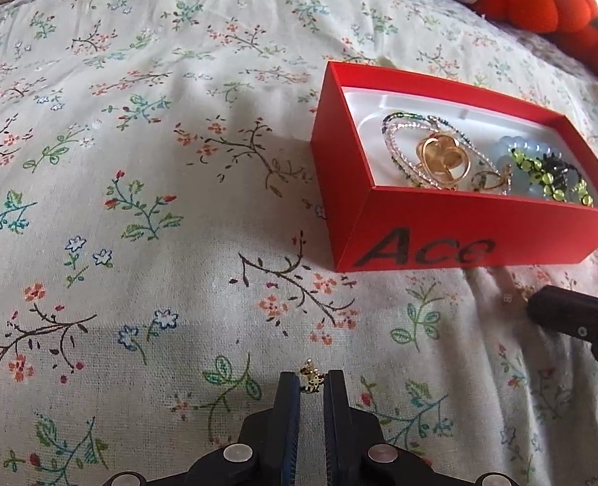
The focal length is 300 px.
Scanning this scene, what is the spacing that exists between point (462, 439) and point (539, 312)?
0.083 metres

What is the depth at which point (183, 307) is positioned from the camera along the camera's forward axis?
131 mm

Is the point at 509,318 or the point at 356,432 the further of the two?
the point at 509,318

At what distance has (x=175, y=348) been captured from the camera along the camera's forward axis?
0.122 meters

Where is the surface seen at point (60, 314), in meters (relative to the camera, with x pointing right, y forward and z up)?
(-0.096, 0.119, -0.025)

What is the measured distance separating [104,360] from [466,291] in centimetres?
16.8

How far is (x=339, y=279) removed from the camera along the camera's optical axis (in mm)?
160

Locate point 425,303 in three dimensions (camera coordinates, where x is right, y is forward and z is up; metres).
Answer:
(0.059, 0.159, -0.027)

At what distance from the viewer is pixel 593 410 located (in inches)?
4.89

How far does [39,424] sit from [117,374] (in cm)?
3.9

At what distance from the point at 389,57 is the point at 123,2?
0.993 ft

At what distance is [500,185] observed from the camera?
0.510 ft

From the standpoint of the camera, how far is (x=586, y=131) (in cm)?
39.2

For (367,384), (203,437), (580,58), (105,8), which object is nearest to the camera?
(203,437)

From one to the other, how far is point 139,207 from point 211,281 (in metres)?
0.057

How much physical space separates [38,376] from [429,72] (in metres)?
0.430

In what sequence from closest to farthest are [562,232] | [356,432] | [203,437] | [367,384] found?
[356,432] < [203,437] < [367,384] < [562,232]

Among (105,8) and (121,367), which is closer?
(121,367)

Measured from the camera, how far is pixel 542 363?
0.147 meters

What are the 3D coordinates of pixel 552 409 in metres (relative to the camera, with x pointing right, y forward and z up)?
(0.126, 0.132, -0.080)

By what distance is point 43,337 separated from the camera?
111 millimetres

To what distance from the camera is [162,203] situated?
0.536 ft

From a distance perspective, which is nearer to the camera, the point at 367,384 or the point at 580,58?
the point at 367,384
